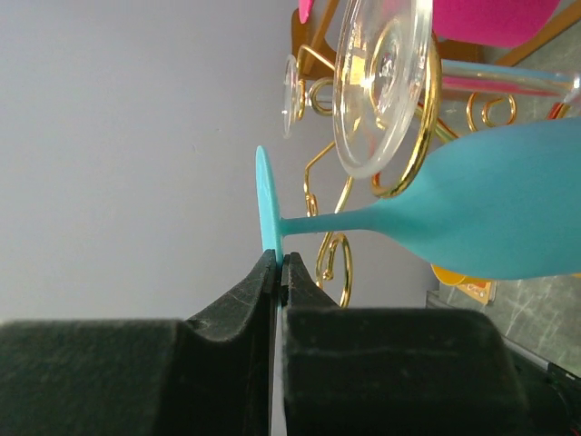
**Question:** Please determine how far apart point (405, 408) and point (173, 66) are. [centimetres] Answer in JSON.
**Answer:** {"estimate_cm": 65.4}

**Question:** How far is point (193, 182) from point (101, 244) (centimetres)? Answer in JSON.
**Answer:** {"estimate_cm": 18.8}

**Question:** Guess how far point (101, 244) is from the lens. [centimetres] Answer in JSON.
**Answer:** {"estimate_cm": 60.0}

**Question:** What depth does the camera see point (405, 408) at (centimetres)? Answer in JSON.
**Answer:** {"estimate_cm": 2.9}

